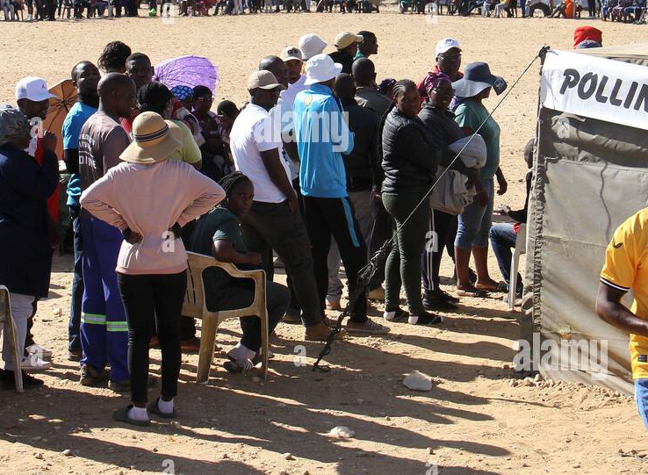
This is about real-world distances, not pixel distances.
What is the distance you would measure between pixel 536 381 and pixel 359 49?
3914 mm

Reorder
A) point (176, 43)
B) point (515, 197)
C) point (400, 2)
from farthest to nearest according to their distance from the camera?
1. point (400, 2)
2. point (176, 43)
3. point (515, 197)

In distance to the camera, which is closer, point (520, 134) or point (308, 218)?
point (308, 218)

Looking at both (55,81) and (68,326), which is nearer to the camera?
(68,326)

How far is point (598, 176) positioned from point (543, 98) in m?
0.59

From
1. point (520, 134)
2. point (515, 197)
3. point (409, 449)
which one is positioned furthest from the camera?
point (520, 134)

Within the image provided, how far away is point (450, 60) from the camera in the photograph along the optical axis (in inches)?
371

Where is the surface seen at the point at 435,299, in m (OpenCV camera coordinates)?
(0.84, 0.47, 9.27)

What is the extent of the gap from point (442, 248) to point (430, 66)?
16.4 metres

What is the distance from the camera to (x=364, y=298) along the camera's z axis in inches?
350

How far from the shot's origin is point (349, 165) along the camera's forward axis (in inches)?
352

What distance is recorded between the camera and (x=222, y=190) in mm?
6519

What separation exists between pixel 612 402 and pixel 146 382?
2748 millimetres

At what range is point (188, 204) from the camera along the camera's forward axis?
21.1 feet

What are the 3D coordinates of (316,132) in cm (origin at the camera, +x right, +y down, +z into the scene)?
(-5, -72, 836)

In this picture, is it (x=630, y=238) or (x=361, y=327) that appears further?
(x=361, y=327)

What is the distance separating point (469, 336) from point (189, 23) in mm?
28783

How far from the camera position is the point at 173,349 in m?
6.63

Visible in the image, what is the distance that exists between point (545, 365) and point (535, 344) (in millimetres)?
153

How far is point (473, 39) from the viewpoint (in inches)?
1273

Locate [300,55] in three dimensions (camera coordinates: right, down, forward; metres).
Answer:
(-0.20, -1.54, 10.27)

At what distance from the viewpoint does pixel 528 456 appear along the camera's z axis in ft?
21.1

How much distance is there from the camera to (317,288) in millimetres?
8479
